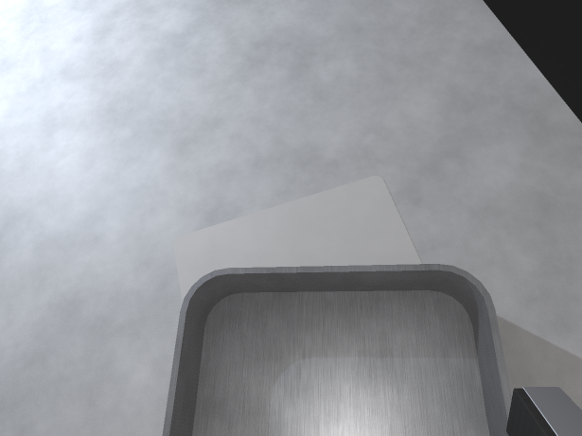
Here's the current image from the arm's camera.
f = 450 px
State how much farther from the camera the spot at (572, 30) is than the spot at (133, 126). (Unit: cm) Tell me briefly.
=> Just about 90.4 centimetres.
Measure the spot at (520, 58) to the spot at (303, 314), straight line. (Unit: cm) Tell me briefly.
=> Roughly 37.9 centimetres.
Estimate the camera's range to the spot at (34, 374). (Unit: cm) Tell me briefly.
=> Roughly 41.5 centimetres from the viewpoint.
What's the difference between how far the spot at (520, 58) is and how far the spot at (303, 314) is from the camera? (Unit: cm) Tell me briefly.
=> Around 10.6 centimetres deeper.
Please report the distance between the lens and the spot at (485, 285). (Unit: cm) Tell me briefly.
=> Around 39.9 centimetres.
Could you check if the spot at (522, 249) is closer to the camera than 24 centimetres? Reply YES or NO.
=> NO
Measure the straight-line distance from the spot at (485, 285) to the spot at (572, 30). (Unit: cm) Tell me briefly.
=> About 143.1 centimetres, straight-line.
